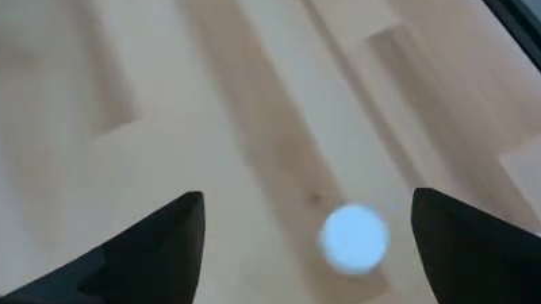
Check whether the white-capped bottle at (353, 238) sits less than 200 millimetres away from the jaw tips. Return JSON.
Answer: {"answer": true}
